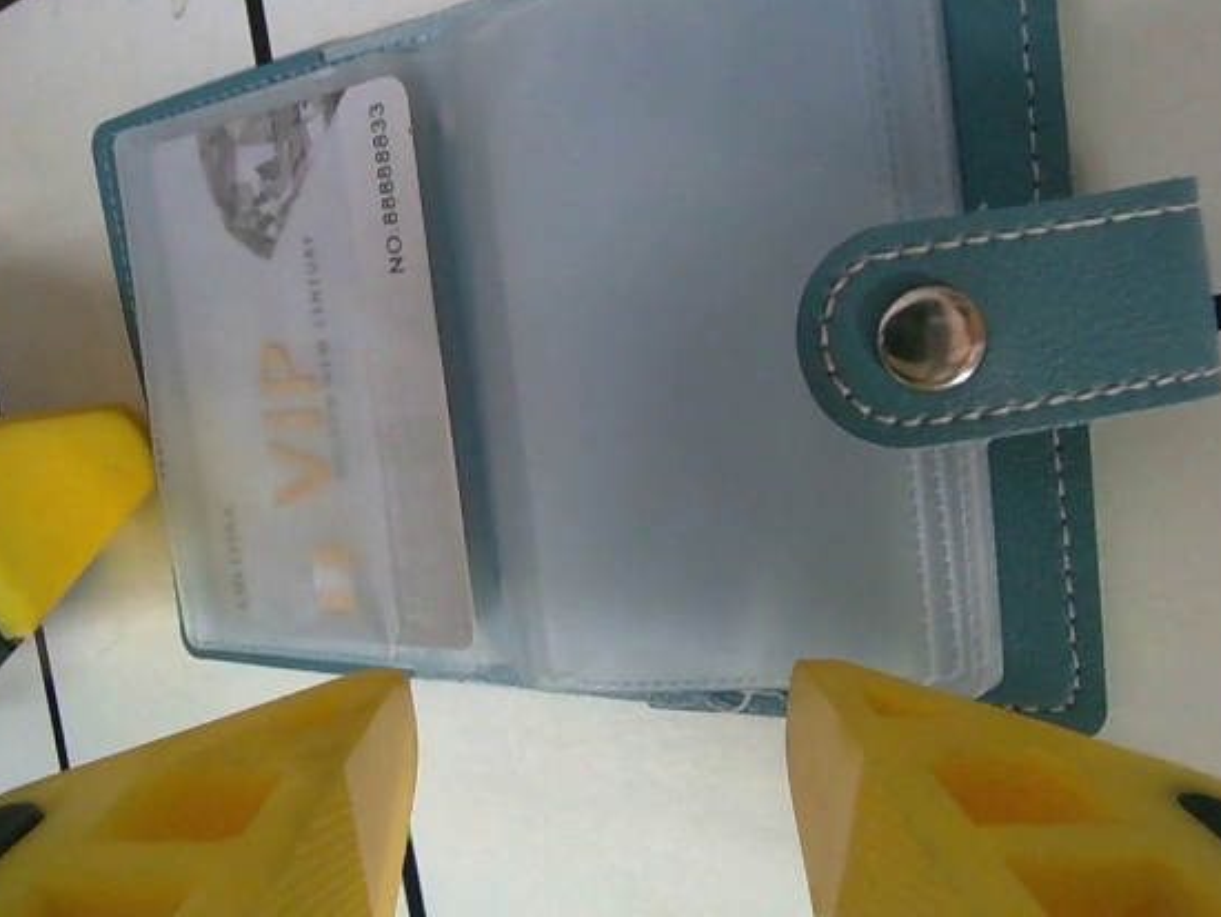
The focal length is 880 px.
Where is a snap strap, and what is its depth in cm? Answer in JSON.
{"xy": [1013, 307], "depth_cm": 7.9}
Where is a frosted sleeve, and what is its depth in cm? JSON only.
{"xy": [691, 296], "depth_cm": 11.3}
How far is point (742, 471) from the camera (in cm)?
11.3
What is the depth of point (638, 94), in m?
0.11
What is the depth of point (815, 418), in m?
0.11
